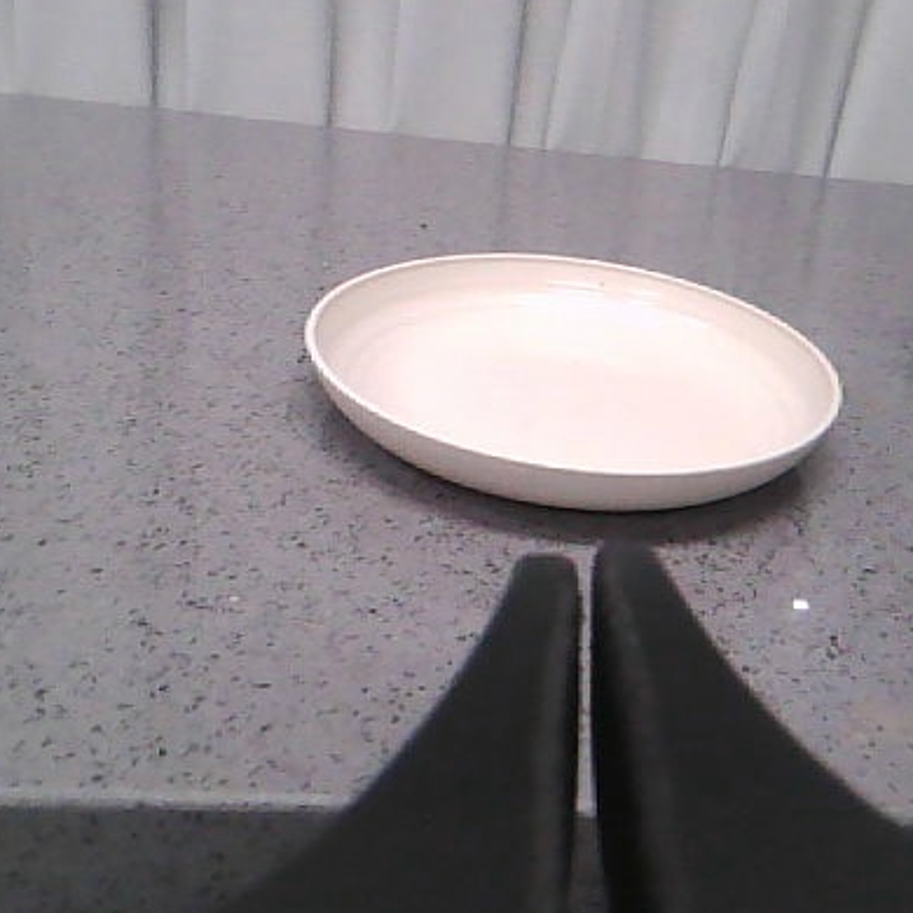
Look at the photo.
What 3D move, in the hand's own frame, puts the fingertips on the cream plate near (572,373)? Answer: 1 millimetre to the right, 112 millimetres down, 323 millimetres forward
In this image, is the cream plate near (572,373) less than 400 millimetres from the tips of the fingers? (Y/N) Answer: Y
